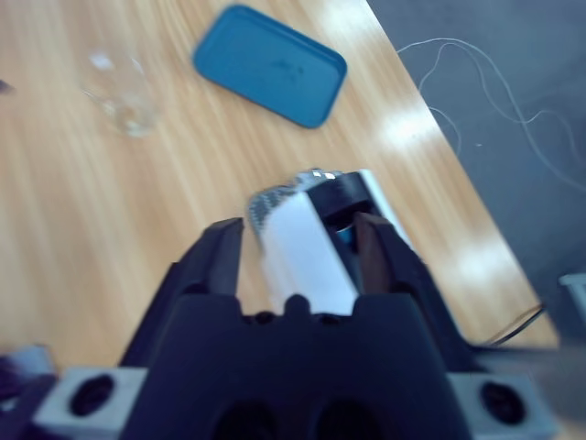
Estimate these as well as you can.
- does the spot at (x=548, y=131) exceed 100 cm in distance from the camera
True or false?
- true
- does the spot at (x=53, y=357) exceed 49 cm in distance from the camera
True or false?
- false
- does the spot at (x=569, y=181) exceed 100 cm in distance from the camera
True or false?
- true
- does the spot at (x=494, y=264) exceed 86 cm in distance from the camera
True or false?
- false
- does the spot at (x=108, y=159) exceed 30 cm in distance from the camera
True or false?
- true
- does the spot at (x=334, y=270) exceed 40 cm in distance from the camera
True or false?
- false
- What's the camera depth reading for the spot at (x=560, y=252)? Tell me briefly.
- It's roughly 149.3 cm from the lens.
